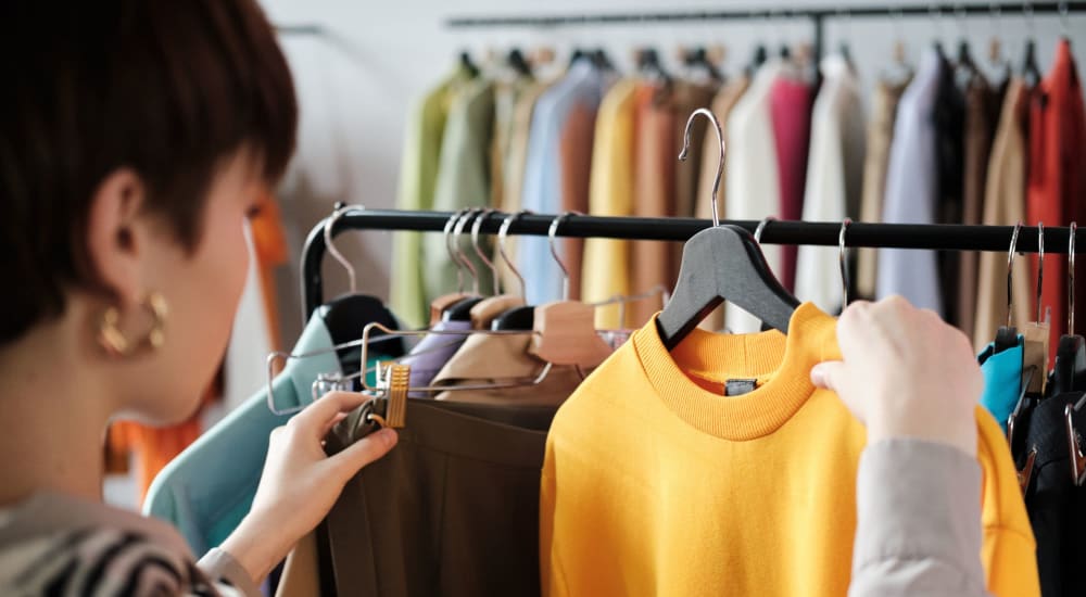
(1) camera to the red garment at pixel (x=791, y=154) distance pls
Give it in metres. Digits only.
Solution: 4.29
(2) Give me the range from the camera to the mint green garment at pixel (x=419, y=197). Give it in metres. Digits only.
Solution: 4.69
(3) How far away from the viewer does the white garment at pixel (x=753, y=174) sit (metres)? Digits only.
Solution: 4.20
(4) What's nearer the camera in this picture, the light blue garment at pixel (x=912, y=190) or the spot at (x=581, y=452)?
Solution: spot at (x=581, y=452)
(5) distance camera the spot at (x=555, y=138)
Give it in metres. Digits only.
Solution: 4.42
